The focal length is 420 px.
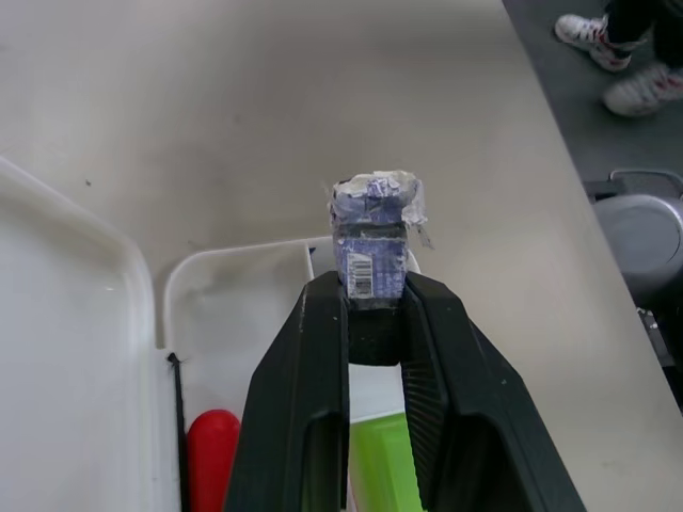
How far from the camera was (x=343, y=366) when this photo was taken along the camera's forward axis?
0.064 meters

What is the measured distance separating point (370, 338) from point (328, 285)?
14 mm

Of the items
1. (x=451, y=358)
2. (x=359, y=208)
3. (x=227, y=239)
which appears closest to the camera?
(x=451, y=358)

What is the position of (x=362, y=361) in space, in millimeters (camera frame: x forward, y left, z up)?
(89, -4, -22)

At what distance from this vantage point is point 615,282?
7.42 inches

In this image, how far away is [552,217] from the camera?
0.198 metres

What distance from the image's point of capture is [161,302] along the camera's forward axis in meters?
0.152

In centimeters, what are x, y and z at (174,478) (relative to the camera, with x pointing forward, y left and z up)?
(13.0, 5.2, -6.9)

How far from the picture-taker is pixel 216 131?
19.0 centimetres

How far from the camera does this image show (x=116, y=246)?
155 mm

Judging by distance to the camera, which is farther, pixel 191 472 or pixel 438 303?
pixel 191 472

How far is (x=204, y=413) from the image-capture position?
13.7cm

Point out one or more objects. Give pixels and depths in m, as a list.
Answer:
- small dark block (371, 251): 0.088 m

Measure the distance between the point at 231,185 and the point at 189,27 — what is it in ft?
0.332

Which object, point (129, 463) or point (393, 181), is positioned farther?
point (129, 463)

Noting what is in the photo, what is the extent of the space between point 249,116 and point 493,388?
0.171 meters

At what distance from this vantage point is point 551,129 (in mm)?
220

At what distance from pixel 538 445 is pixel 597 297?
0.496 feet
